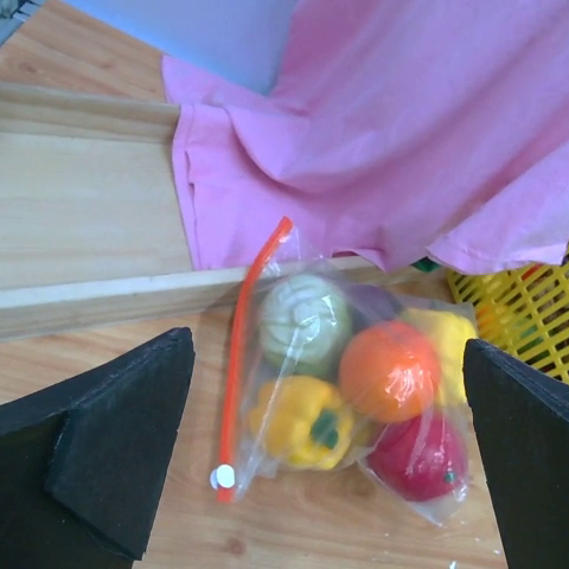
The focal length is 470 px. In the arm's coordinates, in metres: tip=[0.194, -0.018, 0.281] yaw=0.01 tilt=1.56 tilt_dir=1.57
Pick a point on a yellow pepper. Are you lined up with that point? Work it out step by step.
Yellow pepper: pixel (301, 421)
Spot straight below the gripper: (150, 519)
Offset right in the picture ≈ 0.081 m
Offset up in the picture ≈ 0.064 m
Picture right, in the arm's axes = (cos(yaw), sin(yaw)) = (cos(0.01), sin(0.01)) = (1.000, 0.010)
Picture up, in the arm's axes = (-sin(yaw), cos(yaw)) = (-0.010, 1.000)
Move = offset right * picture right + offset up * picture up = 0.081 * (1.000, 0.010) + 0.064 * (-0.010, 1.000) = (0.080, 0.065) m
New position = tip + move = (0.194, -0.018) + (0.080, 0.065) = (0.274, 0.047) m
Distance to move = sqrt(0.080^2 + 0.065^2) = 0.103 m
Lined up (within 0.02 m)? 0.103 >= 0.02, so no
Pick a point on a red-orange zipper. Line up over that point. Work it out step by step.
Red-orange zipper: pixel (234, 362)
Spot straight below the gripper: (150, 519)
Offset right in the picture ≈ 0.030 m
Offset up in the picture ≈ 0.118 m
Picture right, in the arm's axes = (cos(yaw), sin(yaw)) = (cos(0.01), sin(0.01)) = (1.000, 0.010)
Picture up, in the arm's axes = (-sin(yaw), cos(yaw)) = (-0.010, 1.000)
Move = offset right * picture right + offset up * picture up = 0.030 * (1.000, 0.010) + 0.118 * (-0.010, 1.000) = (0.029, 0.118) m
New position = tip + move = (0.194, -0.018) + (0.029, 0.118) = (0.223, 0.100) m
Distance to move = sqrt(0.029^2 + 0.118^2) = 0.122 m
Already lined up (within 0.02 m)? 0.122 >= 0.02, so no
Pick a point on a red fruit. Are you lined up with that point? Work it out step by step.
Red fruit: pixel (417, 456)
Spot straight below the gripper: (150, 519)
Offset right in the picture ≈ 0.163 m
Offset up in the picture ≈ 0.042 m
Picture right, in the arm's axes = (cos(yaw), sin(yaw)) = (cos(0.01), sin(0.01)) = (1.000, 0.010)
Picture up, in the arm's axes = (-sin(yaw), cos(yaw)) = (-0.010, 1.000)
Move = offset right * picture right + offset up * picture up = 0.163 * (1.000, 0.010) + 0.042 * (-0.010, 1.000) = (0.163, 0.044) m
New position = tip + move = (0.194, -0.018) + (0.163, 0.044) = (0.357, 0.026) m
Distance to move = sqrt(0.163^2 + 0.044^2) = 0.169 m
Lined up (within 0.02 m)? 0.169 >= 0.02, so no
